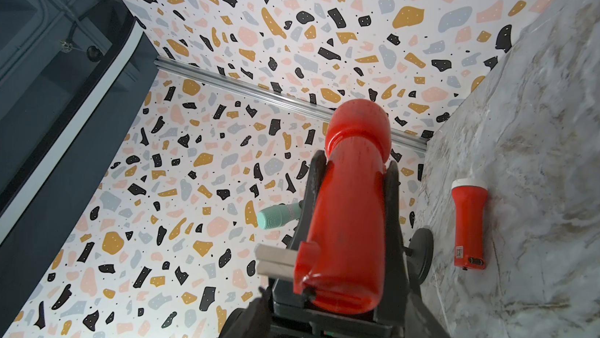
Query: In this picture, the red flashlight seen at (470, 194) is left of the gripper or right?
Result: Right.
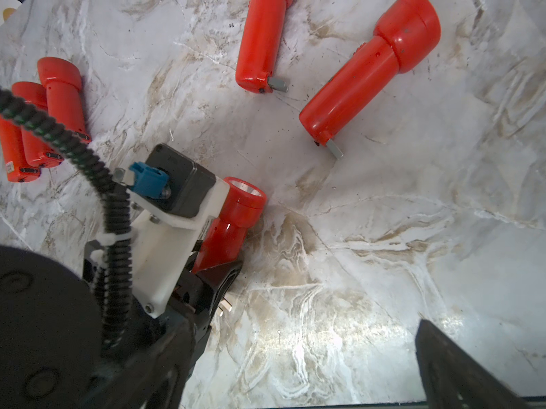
Query: In this picture, the red flashlight seen at (245, 200) is left of the gripper or right?
Result: Left.
